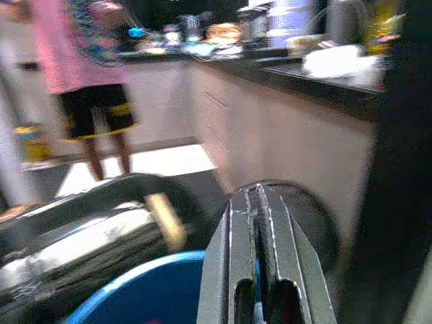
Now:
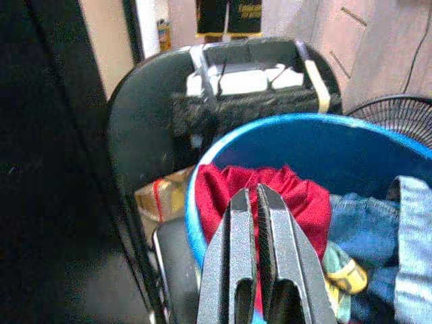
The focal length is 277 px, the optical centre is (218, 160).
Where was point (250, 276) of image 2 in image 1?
on the gripper
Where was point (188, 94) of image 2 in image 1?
[10, 284]
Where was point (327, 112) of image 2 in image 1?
[181, 244]
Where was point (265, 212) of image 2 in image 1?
on the gripper
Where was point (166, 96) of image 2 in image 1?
out of view
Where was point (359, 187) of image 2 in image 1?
hidden
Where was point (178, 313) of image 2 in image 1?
out of view
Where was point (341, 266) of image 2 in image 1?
out of view
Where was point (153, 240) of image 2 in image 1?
out of view
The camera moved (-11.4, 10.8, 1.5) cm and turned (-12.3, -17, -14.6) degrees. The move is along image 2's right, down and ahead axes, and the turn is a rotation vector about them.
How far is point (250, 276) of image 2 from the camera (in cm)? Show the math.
Same point in image 1: it moves with the camera, so can't triangulate
Depth ≈ 7.2 cm
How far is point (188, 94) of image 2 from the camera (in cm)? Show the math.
Same point in image 1: (10, 284)
Lens distortion: small
Without the rotation = (10, 284) rotated by (12.3, 17, 14.6) degrees = (111, 170)
Disparity in x = 111 - 188 = -77 px
Pixels from centre = 111 - 218 = -107 px
Depth = (focal length · move right - pixels from centre · move ahead) / disparity = (277 · (-11.4) - (-107) · 1.5) / (-77) = (-3157.8 - (-160.5)) / (-77) = -2997.3 / (-77) = 38.9 cm
